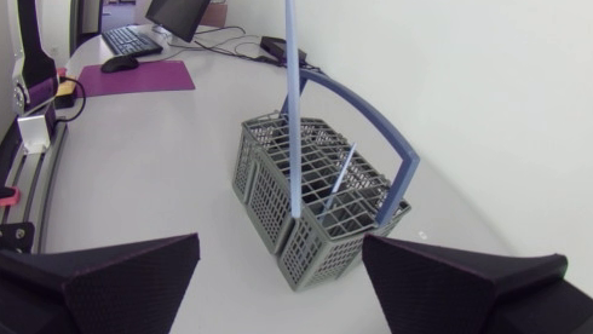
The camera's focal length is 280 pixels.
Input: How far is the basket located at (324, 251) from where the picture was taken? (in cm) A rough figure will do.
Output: Maybe 26 cm.
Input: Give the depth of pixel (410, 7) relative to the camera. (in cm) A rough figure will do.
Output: Maybe 71 cm.
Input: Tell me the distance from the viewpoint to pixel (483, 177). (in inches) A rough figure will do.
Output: Around 24 in.
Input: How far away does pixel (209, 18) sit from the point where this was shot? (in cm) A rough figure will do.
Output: That's 193 cm.
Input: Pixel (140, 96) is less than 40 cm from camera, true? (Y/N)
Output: N
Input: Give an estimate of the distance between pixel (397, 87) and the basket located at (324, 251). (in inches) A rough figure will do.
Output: roughly 28 in
